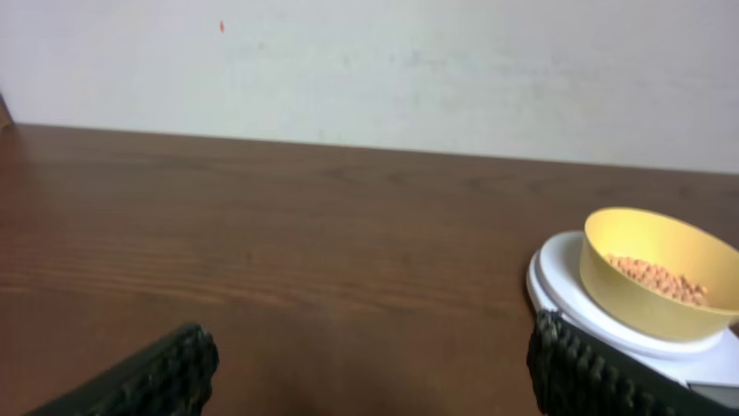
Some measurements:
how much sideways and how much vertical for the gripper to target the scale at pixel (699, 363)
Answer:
right 0.236 metres, then down 0.146 metres
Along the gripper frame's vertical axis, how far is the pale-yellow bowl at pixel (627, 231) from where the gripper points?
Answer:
down 0.092 metres
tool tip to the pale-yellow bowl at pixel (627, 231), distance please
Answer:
0.328 metres
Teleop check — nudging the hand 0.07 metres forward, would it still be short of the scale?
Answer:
yes
